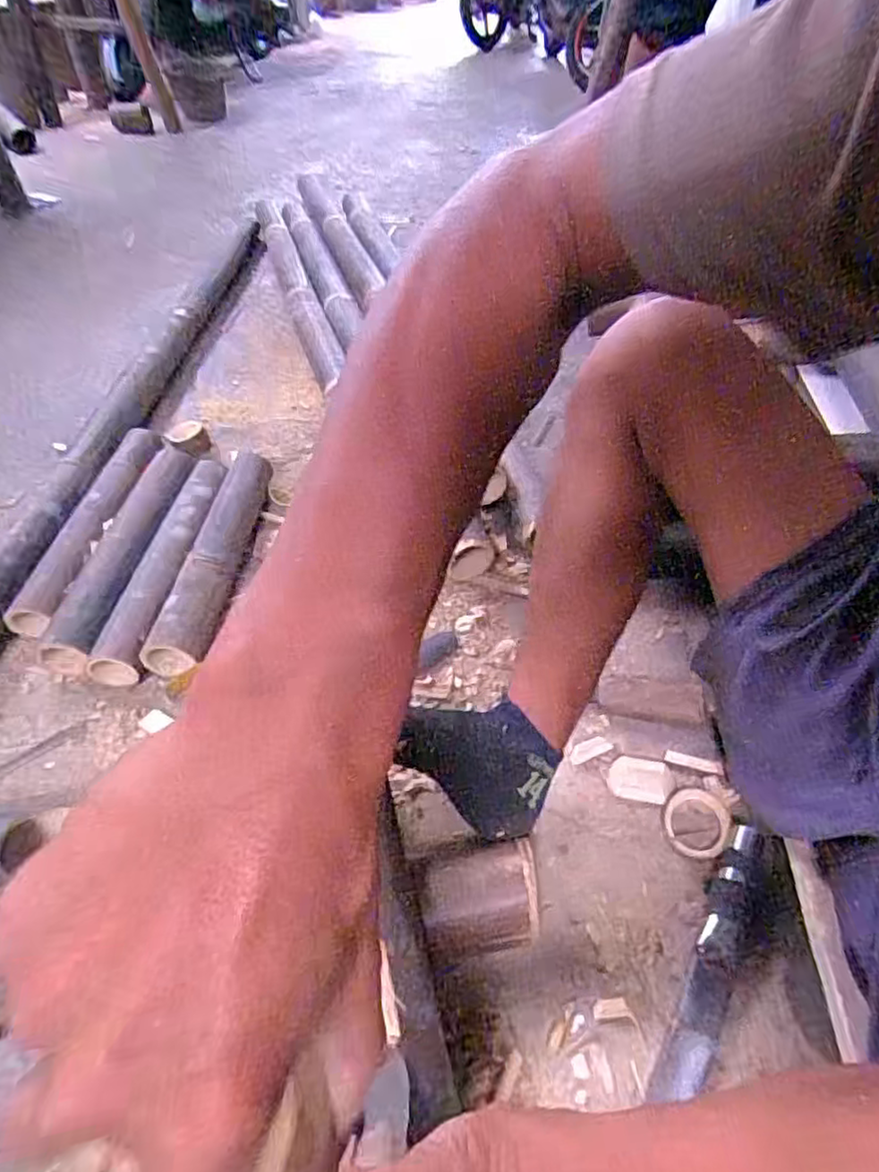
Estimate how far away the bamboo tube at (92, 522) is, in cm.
87.0
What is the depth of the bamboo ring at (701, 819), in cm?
62.7
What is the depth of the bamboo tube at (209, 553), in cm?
85.6
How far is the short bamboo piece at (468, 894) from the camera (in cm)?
55.2
